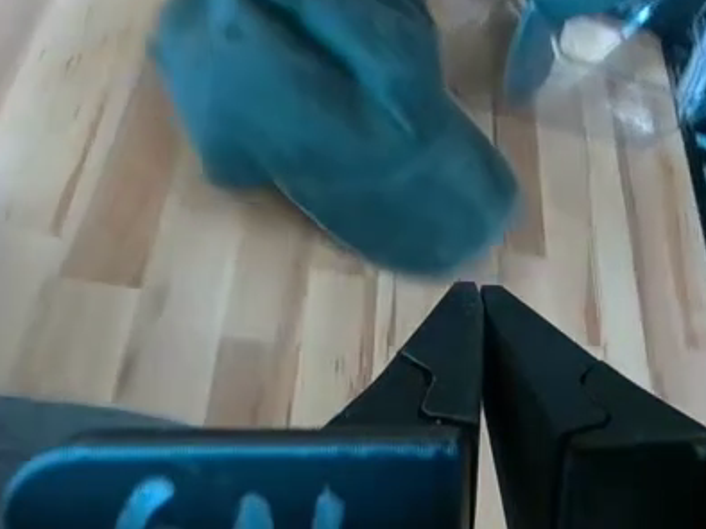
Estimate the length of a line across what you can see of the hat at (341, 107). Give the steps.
Real size ≈ 16.1 cm
Edges: (208, 175), (438, 59)
Size in pixels = √((438 − 208)² + (175 − 59)²) = 258 px
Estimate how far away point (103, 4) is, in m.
0.36
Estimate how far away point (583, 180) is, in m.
0.50
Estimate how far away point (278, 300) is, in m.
0.34
